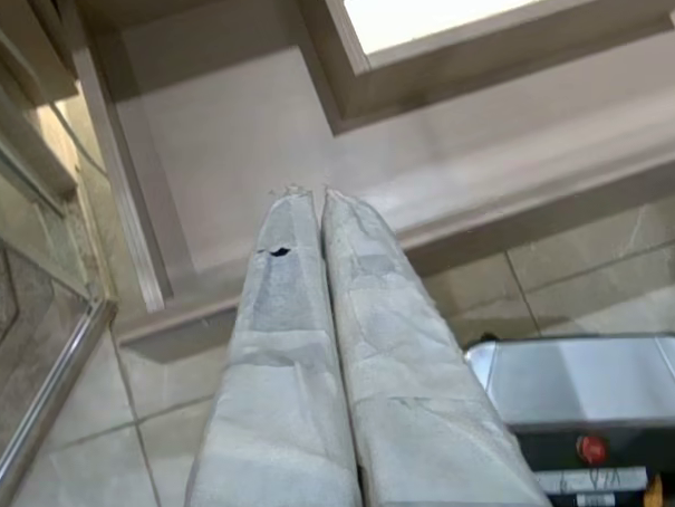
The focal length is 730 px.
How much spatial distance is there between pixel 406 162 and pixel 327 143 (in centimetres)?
9.4

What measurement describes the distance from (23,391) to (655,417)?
0.78 metres

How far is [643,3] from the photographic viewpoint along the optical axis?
84.2cm

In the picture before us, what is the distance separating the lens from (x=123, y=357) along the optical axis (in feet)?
3.29

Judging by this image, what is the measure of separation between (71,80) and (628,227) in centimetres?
81.4

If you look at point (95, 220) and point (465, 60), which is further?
point (95, 220)

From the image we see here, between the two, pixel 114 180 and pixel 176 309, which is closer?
pixel 176 309

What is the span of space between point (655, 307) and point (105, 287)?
0.79 m

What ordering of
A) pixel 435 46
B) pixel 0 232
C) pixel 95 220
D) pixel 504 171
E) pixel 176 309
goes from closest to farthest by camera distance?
pixel 176 309, pixel 0 232, pixel 435 46, pixel 504 171, pixel 95 220

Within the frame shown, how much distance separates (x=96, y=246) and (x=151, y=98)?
0.29m

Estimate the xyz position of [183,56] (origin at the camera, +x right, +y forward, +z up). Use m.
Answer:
(-0.186, 0.842, 0.235)

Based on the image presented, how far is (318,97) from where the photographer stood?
850 millimetres

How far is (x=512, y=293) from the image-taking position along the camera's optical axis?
3.560 feet

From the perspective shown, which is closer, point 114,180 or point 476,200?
point 114,180

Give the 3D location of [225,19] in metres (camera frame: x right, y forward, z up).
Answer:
(-0.138, 0.859, 0.282)

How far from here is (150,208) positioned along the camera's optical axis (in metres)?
0.80

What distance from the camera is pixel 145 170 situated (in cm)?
80.6

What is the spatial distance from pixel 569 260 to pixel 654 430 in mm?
347

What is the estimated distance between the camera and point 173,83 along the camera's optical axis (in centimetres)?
83.3

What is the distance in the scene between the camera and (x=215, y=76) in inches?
33.13

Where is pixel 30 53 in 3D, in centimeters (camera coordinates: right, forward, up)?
(-34.1, 76.3, 22.2)

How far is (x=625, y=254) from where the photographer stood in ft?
3.67

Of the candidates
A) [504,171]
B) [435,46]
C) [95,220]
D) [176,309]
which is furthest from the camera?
[95,220]
